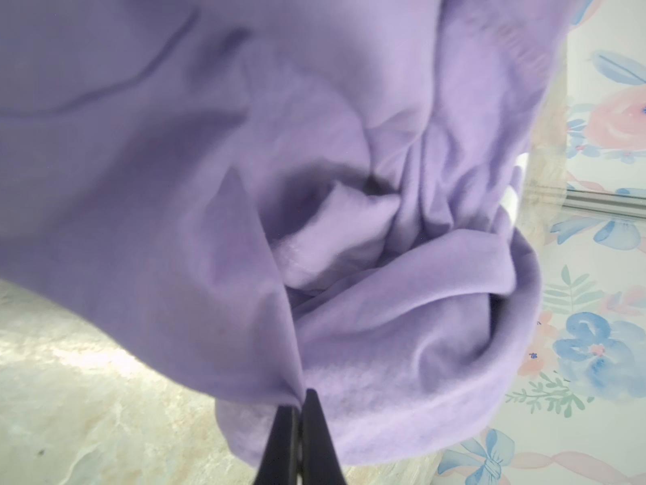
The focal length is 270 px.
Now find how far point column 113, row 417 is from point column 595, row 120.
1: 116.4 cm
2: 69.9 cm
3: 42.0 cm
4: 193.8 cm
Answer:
2
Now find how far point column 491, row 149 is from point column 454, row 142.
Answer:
2.4 cm.
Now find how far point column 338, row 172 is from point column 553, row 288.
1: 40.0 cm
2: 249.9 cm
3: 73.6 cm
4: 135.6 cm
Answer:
3
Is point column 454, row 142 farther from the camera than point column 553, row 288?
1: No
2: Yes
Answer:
1
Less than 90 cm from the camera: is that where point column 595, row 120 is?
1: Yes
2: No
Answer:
1
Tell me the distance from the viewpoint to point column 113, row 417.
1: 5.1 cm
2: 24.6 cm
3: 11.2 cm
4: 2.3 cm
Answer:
3
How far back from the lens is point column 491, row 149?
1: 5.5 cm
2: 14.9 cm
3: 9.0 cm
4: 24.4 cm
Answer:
2
